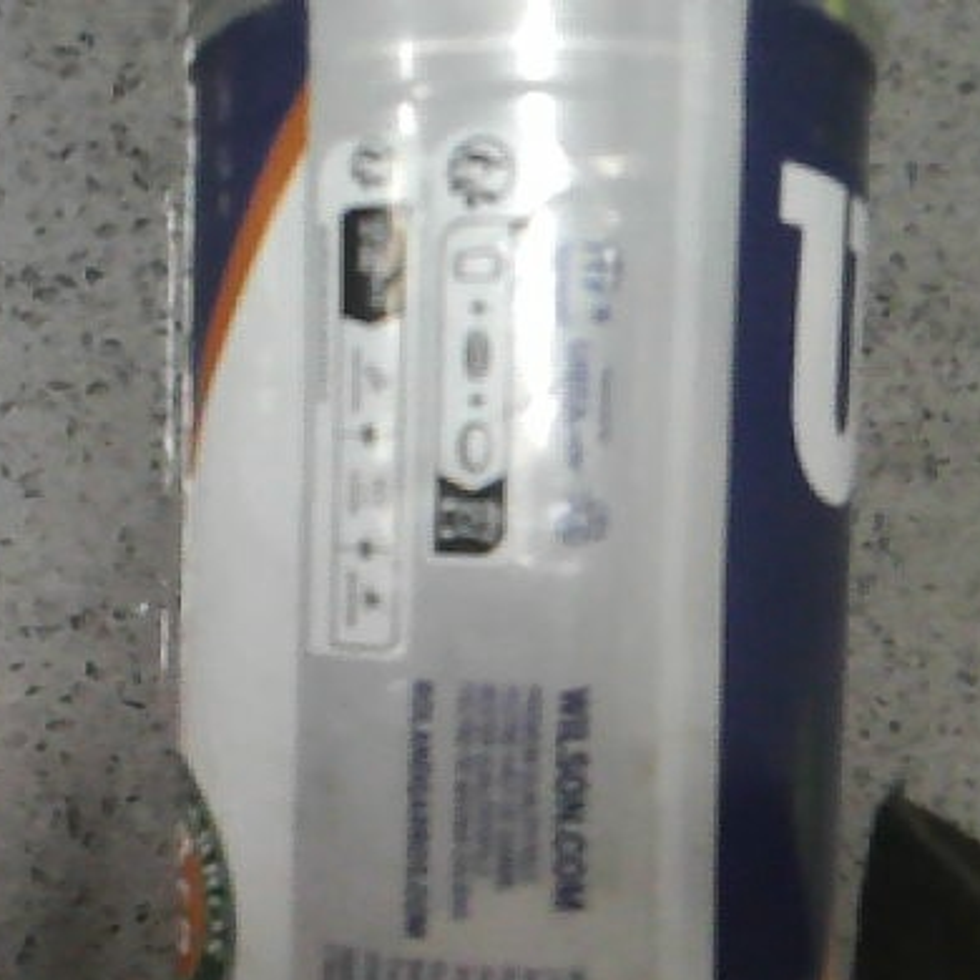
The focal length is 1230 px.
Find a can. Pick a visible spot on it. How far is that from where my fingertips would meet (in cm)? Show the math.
Where the fingertips would meet: pixel (431, 913), depth ≈ 11.7 cm
Can: pixel (526, 307), depth ≈ 8.1 cm
Forward = object depth - fingertip depth = 8.1 - 11.7 = -3.6 cm
Right of the fingertips ≈ 0.5 cm
Down from the fingertips ≈ -4.9 cm
Distance = sqrt(forward^2 + right^2 + down^2) = sqrt((-3.6)^2 + 0.5^2 + (-4.9)^2) = 6.1 cm
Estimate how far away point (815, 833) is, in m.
0.094
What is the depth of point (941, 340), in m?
0.194
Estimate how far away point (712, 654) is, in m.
0.086
